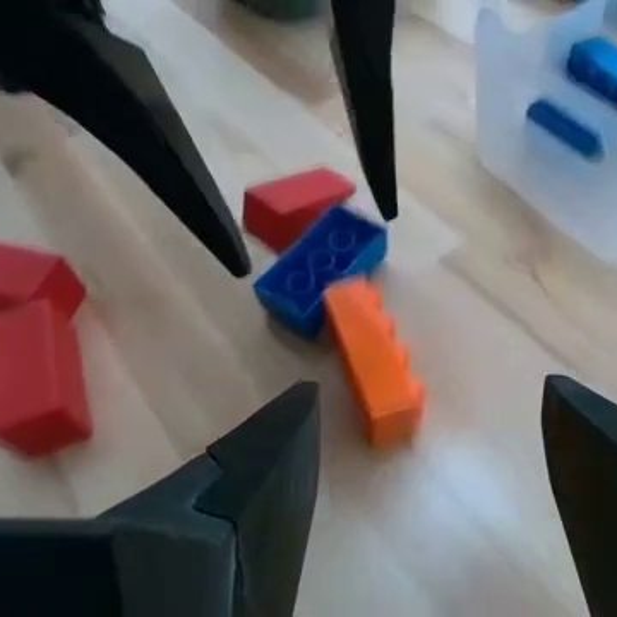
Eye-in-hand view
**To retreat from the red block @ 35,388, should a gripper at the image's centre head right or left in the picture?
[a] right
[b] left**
a

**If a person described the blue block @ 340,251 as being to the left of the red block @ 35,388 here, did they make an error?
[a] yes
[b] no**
a

